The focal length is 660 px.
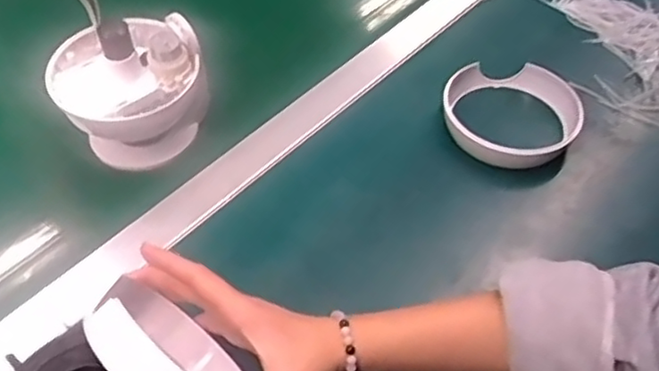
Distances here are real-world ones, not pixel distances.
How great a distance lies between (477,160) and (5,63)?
2.119ft

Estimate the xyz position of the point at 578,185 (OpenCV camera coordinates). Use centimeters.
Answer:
(20.7, 0.0, 54.9)

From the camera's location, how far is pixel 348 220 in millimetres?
532

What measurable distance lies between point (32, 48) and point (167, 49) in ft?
1.424

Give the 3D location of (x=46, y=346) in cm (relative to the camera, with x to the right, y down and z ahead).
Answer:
(-18.4, 10.5, 43.0)

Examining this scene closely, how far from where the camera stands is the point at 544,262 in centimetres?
43.0

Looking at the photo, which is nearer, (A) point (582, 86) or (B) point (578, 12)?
(A) point (582, 86)

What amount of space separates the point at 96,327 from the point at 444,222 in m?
0.287

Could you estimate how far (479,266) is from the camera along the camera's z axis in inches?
20.02

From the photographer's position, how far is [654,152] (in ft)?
1.872

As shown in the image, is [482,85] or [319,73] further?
[319,73]

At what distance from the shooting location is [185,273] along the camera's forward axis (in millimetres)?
398

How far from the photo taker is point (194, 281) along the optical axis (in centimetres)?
39.6

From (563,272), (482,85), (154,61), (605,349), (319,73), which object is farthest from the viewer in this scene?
(319,73)

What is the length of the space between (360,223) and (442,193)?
7.6 cm

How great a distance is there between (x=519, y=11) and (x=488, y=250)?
12.43 inches

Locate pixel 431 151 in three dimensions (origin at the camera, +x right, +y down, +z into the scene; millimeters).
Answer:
(89, -30, 575)

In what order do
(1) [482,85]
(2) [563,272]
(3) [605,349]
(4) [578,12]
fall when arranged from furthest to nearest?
1. (4) [578,12]
2. (1) [482,85]
3. (2) [563,272]
4. (3) [605,349]

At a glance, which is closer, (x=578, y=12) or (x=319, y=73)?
(x=578, y=12)

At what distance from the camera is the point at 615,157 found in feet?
1.858

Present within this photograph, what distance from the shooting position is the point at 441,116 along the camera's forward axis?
589 mm

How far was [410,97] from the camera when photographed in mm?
603

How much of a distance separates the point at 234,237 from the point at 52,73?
198 mm
